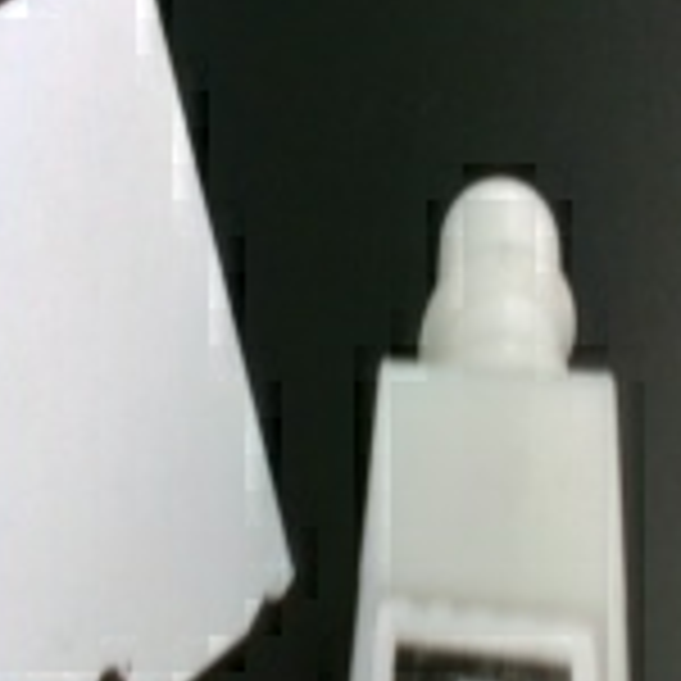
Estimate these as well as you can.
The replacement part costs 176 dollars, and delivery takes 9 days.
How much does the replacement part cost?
176 dollars
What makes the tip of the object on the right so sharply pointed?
The tip of the object on the right isn't pointed; it is rounded.
Depth reading at the point at pixel 483,556? (in inches) A rough figure will do.
Somewhere near 3 inches.
Give the depth of the spot at pixel 642,315 relative to the camera. (in inches) A rough figure will do.
The spot at pixel 642,315 sits about 5 inches away.
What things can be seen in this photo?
A flat white piece with a slanted edge and a white object with a knob-like end are seen against a dark background.
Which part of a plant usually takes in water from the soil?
The roots
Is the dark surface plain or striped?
Plain
